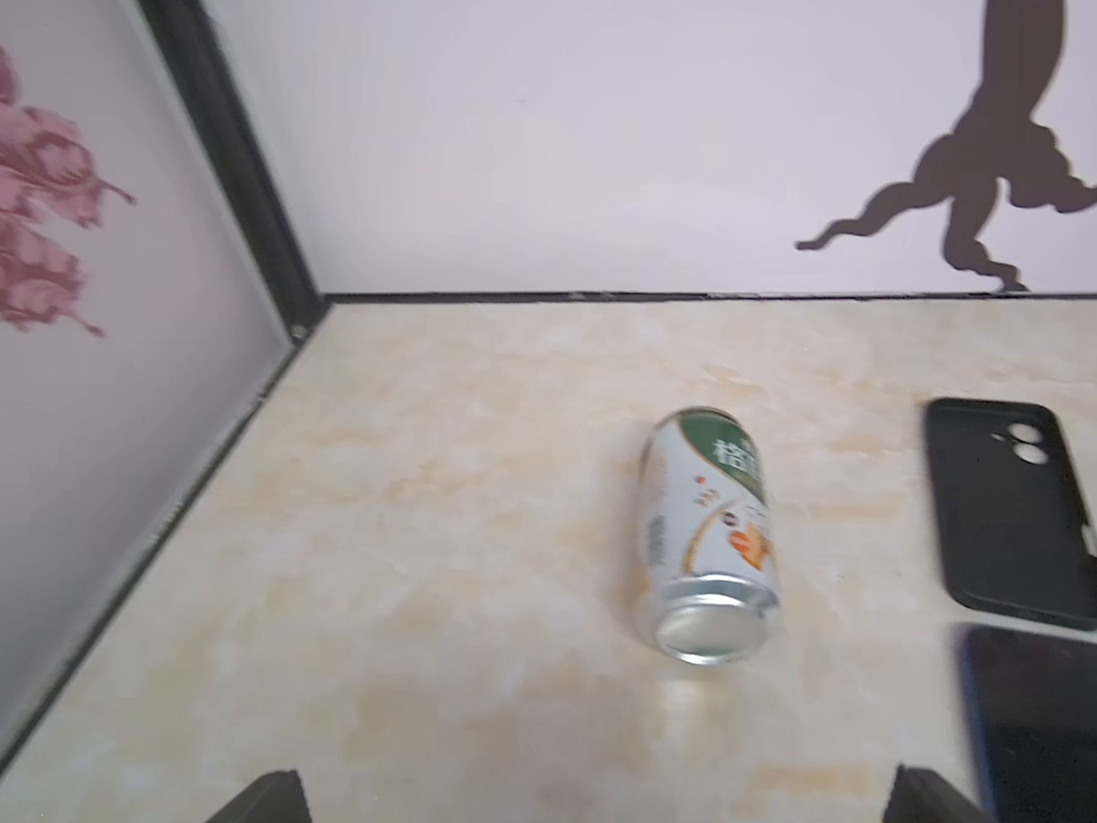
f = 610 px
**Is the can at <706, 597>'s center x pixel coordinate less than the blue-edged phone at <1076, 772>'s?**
yes

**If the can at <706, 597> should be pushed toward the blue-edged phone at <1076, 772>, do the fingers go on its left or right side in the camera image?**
left

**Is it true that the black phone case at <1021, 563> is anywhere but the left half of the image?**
yes

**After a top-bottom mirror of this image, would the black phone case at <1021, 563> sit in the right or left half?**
right

